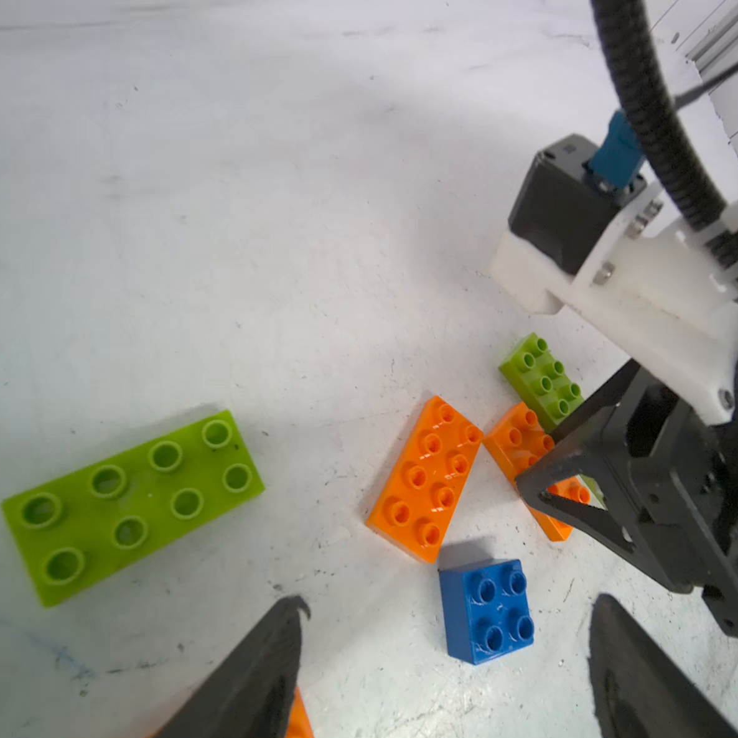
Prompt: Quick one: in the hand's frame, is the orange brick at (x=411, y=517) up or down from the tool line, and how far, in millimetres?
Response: Down by 36 millimetres.

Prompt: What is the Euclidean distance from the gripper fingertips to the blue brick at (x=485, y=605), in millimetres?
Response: 84 millimetres.

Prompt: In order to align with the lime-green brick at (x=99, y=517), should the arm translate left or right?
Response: Left.

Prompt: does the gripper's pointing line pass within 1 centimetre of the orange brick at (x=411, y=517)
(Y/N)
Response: N.

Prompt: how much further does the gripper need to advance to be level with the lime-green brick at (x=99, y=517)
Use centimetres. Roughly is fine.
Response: 3 centimetres.

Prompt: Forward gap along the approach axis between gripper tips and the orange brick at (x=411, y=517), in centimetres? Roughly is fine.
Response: 6 centimetres.

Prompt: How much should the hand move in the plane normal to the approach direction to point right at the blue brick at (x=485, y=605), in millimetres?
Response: Right by 25 millimetres, then down by 65 millimetres.

